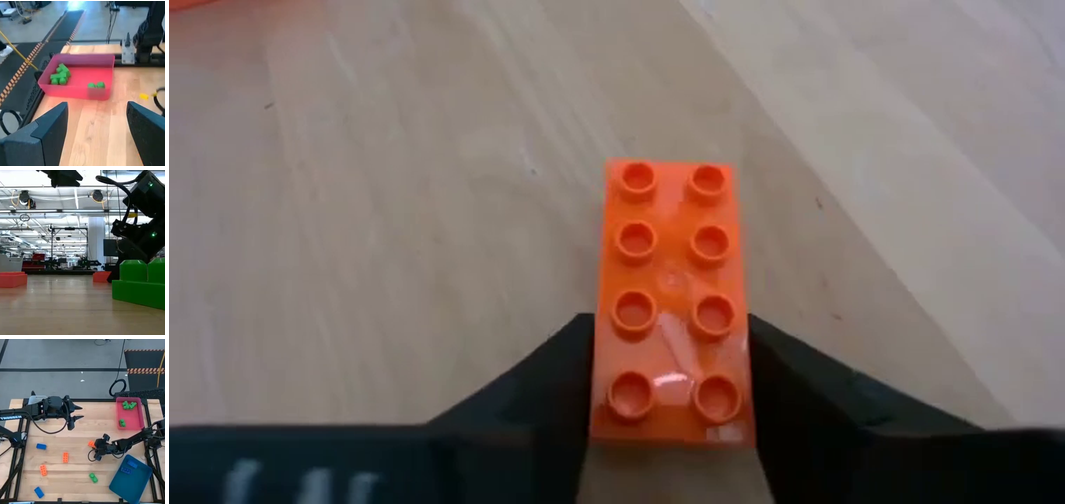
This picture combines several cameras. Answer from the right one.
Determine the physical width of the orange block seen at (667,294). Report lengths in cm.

approx. 3.1 centimetres

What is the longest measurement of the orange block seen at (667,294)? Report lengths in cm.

approx. 6.2 centimetres

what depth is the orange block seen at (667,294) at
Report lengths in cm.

approx. 9.4 centimetres

